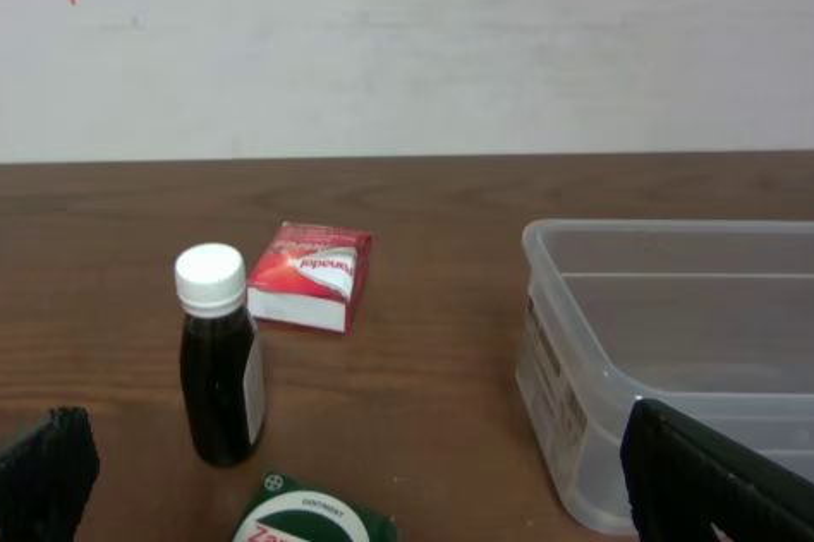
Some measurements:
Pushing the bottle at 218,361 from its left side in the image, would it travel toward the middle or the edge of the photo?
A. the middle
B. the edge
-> A. the middle
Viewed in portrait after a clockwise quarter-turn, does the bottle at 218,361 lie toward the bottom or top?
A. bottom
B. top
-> B. top
